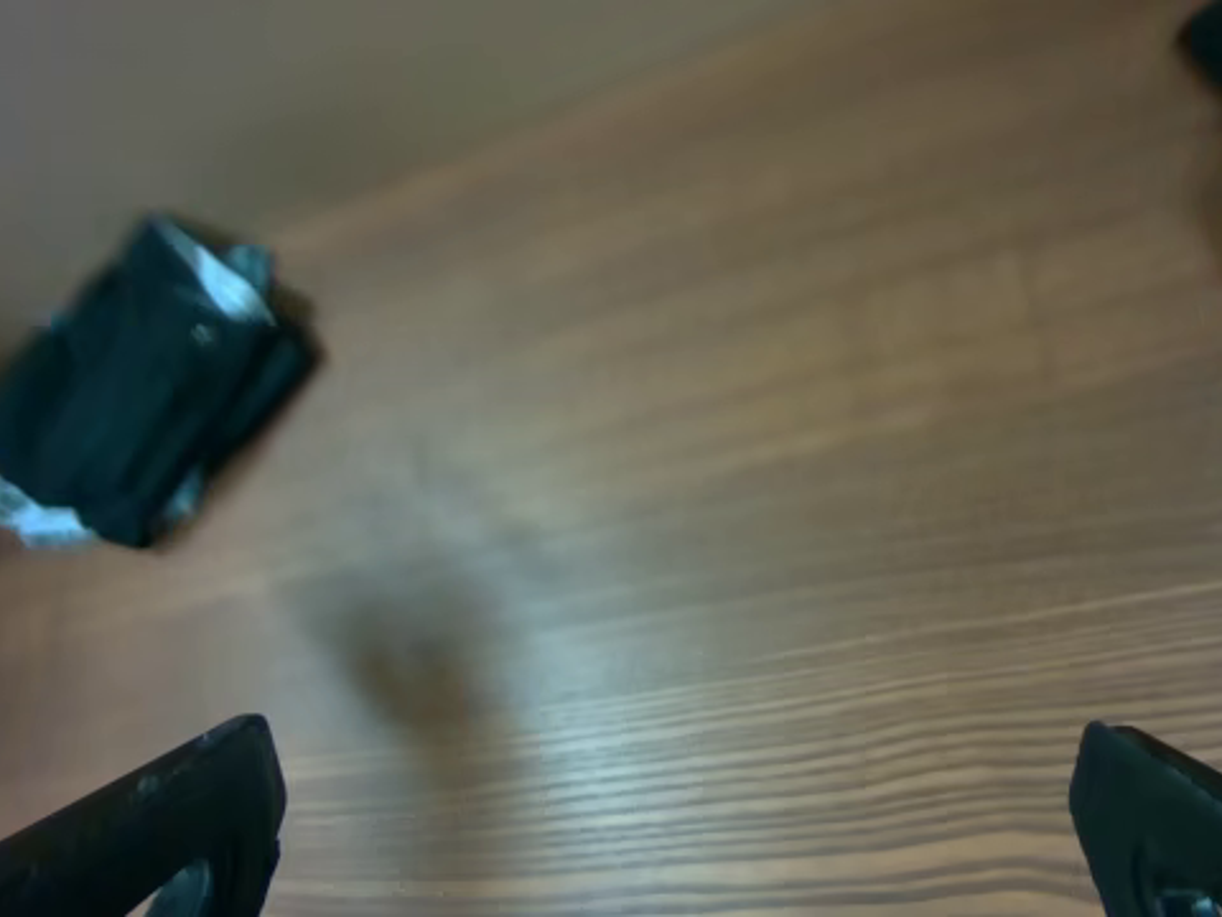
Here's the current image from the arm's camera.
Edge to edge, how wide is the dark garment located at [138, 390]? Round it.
23 centimeters
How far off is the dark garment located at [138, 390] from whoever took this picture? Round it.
Around 67 centimeters.
